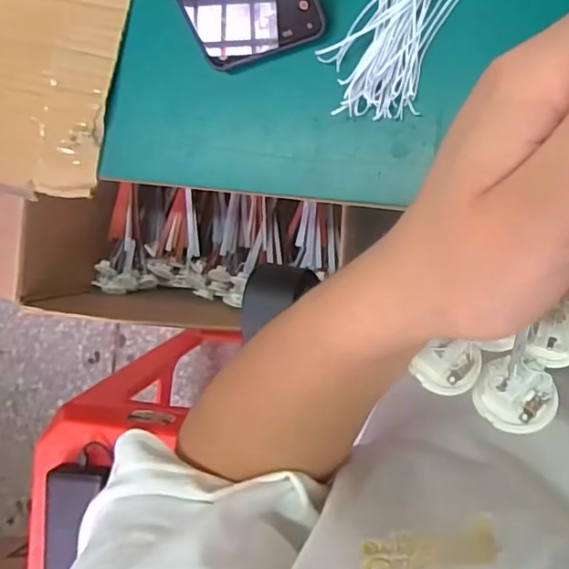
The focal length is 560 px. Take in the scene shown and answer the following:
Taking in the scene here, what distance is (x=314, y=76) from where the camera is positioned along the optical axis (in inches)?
12.60

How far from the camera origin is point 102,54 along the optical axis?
367mm

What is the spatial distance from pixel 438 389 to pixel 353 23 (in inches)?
8.20

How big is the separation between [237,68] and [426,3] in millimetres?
123

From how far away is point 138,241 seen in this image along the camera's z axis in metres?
1.083

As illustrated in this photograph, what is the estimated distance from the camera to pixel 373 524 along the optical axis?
0.253 m

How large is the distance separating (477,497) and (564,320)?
90 millimetres

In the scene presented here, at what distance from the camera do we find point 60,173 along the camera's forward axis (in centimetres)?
39.4

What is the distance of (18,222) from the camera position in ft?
3.090

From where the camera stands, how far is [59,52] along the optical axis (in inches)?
14.81

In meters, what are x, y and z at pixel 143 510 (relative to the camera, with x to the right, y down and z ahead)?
(-0.056, 0.095, 0.277)

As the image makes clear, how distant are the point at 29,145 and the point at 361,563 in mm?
322

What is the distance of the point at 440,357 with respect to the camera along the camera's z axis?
243 mm

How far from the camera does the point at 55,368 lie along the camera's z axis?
1336 mm

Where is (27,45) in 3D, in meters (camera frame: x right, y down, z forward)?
(-0.161, -0.159, 0.386)

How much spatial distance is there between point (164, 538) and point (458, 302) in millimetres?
162

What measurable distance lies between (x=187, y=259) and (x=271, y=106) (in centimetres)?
73.9

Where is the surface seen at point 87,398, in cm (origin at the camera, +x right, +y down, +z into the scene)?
(-23.8, 13.6, 81.1)
